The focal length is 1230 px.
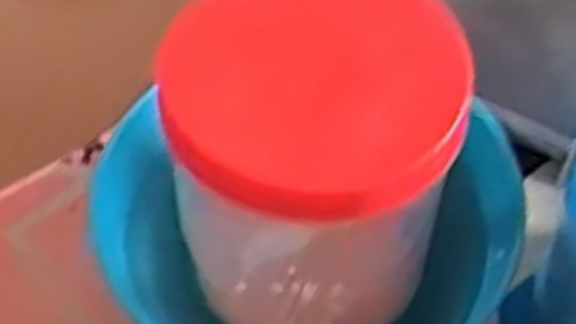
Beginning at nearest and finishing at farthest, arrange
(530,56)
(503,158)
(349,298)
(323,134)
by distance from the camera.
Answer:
(323,134)
(349,298)
(503,158)
(530,56)

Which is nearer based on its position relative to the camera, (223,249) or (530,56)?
(223,249)

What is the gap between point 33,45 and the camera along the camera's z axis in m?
1.141

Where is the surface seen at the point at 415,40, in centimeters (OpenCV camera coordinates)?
(3.9, -3.8, 37.8)

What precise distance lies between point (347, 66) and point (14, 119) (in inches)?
32.34

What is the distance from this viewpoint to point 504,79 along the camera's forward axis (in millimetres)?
528

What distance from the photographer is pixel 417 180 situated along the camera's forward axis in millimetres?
364

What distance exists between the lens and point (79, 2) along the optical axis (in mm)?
1152

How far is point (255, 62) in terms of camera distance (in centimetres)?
37.6

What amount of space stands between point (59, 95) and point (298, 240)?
73.7cm

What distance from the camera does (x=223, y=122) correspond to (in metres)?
0.363

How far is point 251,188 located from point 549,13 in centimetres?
23.6

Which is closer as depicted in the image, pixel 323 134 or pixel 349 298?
pixel 323 134

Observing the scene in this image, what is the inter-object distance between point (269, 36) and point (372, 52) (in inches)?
1.28

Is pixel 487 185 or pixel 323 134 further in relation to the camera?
pixel 487 185

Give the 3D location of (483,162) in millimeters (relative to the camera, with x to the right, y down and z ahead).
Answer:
(75, 0, 473)

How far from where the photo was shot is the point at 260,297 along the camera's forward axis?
0.415 metres

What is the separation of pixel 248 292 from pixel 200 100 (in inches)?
3.23

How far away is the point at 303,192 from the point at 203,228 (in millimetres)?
98

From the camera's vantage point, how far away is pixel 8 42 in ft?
3.757

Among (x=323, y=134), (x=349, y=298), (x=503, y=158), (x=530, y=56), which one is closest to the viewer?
(x=323, y=134)

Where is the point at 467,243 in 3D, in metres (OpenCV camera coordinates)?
(0.083, 0.038, 0.568)

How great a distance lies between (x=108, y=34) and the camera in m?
1.129
